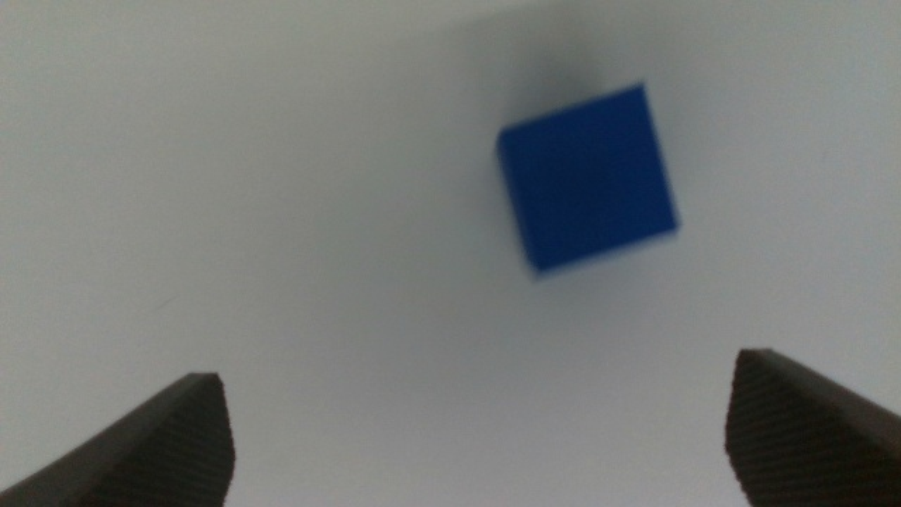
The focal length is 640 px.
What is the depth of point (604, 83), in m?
0.256
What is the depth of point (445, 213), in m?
0.262
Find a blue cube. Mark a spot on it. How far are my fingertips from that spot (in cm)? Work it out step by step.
Where the fingertips would meet: at (477, 409), depth ≈ 11.9 cm
Blue cube: at (580, 154), depth ≈ 21.1 cm
Forward = object depth − fingertip depth = 21.1 − 11.9 = 9.2 cm
Right of the fingertips ≈ 3.7 cm
Down from the fingertips ≈ -6.3 cm
Distance = √(forward² + right² + down²) = √(9.2² + 3.7² + (-6.3)²) = 11.7 cm
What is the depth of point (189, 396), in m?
0.104
